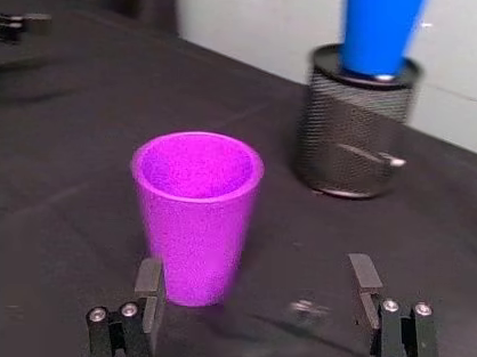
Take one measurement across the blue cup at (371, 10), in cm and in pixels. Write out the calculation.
Physical span ≈ 5.0 cm
Opposite edges: (344, 9), (421, 14)
Span in pixels = sqrt((421 - 344)^2 + (14 - 9)^2) = 77 px
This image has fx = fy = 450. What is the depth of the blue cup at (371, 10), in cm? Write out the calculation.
Distance from the camera = focal length * physical span / span in pixels = 450 * 5.0 / 77 = 29.2 cm
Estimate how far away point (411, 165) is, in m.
0.392
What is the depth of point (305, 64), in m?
0.864
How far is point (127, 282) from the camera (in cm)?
26.0
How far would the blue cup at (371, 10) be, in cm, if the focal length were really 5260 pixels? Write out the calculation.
Distance from the camera = focal length * physical span / span in pixels = 5260 * 5.0 / 77 = 341.6 cm
